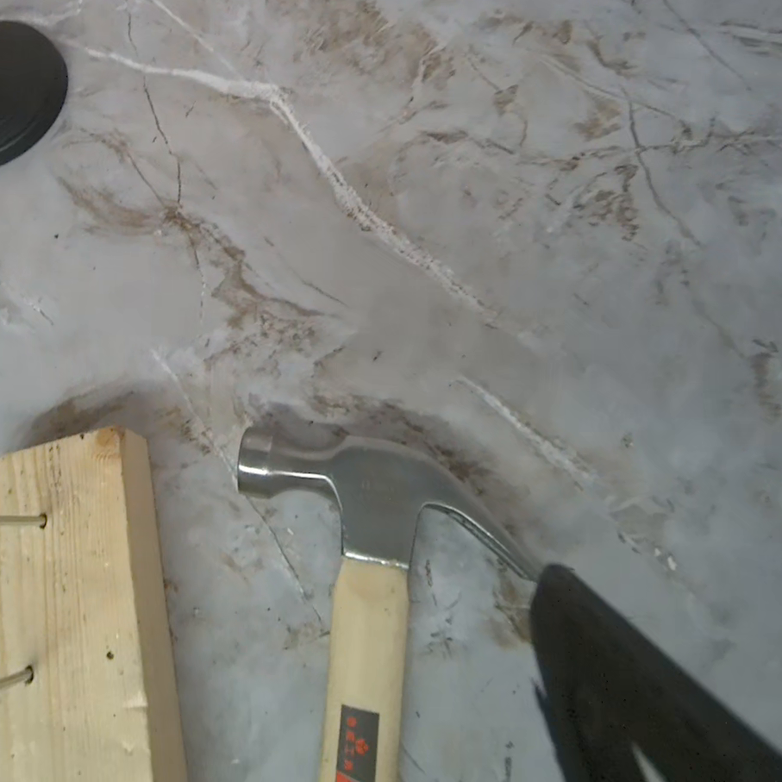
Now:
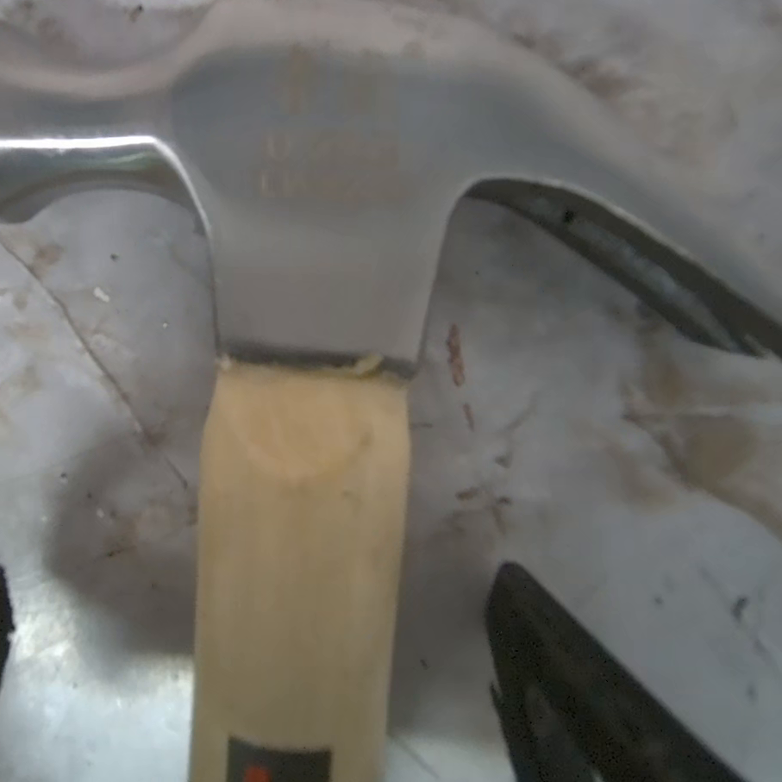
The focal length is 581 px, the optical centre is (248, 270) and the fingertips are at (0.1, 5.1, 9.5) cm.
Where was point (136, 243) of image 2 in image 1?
[305, 511]
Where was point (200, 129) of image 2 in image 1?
[341, 475]
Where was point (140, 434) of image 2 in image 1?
[302, 594]
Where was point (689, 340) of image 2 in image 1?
[517, 576]
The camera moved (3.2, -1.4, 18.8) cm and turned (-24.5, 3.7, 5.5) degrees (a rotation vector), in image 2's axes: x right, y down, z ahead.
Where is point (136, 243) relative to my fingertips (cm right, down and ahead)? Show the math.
Match in image 1: (305, 511)
Lens distortion: small
Corrected for the turn = (305, 511) rotated by (24.5, -3.7, -5.5) degrees = (274, 246)
Parallax in x = 274 − 136 = 138 px
Pixels from centre = 274 − 248 = 26 px
Depth = (focal length × move right − pixels from centre × move ahead) ÷ parallax = (581 × 3.2 − 26 × 18.8) ÷ 138 = (1859.2 − 488.8) ÷ 138 = 1370.4 ÷ 138 = 9.9 cm
Right of the camera = (x − centre x) × depth ÷ focal length = (136 − 248) × 9.9 ÷ 581 = -1.9 cm
Down from the camera = (y − centre y) × depth ÷ focal length = (243 − 270) × 9.9 ÷ 581 = -0.5 cm
Offset = (right, down, depth) − fingertips = (-1.9, -0.5, 9.9) − (0.1, 5.1, 9.5) = (-2.0, -5.6, 0.4) cm
Would the fingertips close on that exact spot? no
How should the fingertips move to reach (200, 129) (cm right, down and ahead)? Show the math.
Match in image 1: (341, 475)
Lens distortion: small
Corrected for the turn = (341, 475) rotated by (24.5, -3.7, -5.5) degrees = (305, 211)
Parallax in x = 305 − 200 = 105 px
Pixels from centre = 305 − 248 = 57 px
Depth = (focal length × move right − pixels from centre × move ahead) ÷ parallax = (581 × 3.2 − 57 × 18.8) ÷ 105 = (1859.2 − 1071.6) ÷ 105 = 787.6 ÷ 105 = 7.5 cm
Right of the camera = (x − centre x) × depth ÷ focal length = (200 − 248) × 7.5 ÷ 581 = -0.6 cm
Down from the camera = (y − centre y) × depth ÷ focal length = (129 − 270) × 7.5 ÷ 581 = -1.8 cm
Offset = (right, down, depth) − fingertips = (-0.6, -1.8, 7.5) − (0.1, 5.1, 9.5) = (-0.7, -6.9, -2.0) cm
Would the fingertips close on that exact spot? no
